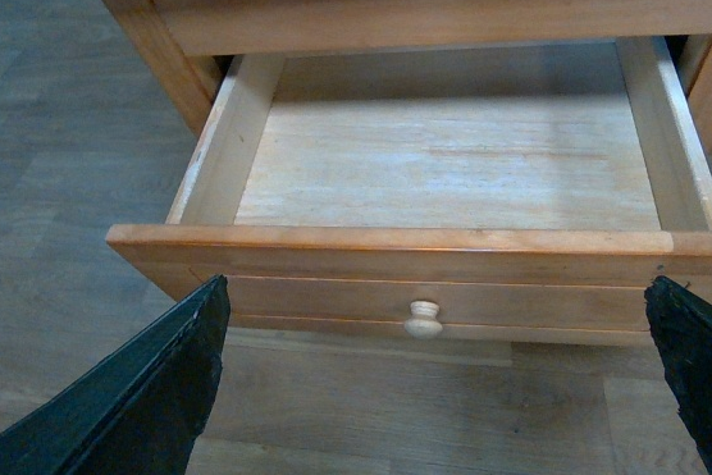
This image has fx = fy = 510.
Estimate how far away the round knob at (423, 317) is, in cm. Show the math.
Physical span ≈ 2.3 cm
Edges: (423, 301), (423, 338)
Span in pixels = 338 - 301 = 37 px
Distance from the camera = focal length × physical span / span in pixels = 510 × 2.3 / 37 = 31.7 cm
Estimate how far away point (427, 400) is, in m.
0.603
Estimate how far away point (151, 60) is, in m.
0.399
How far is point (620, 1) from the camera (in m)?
0.312
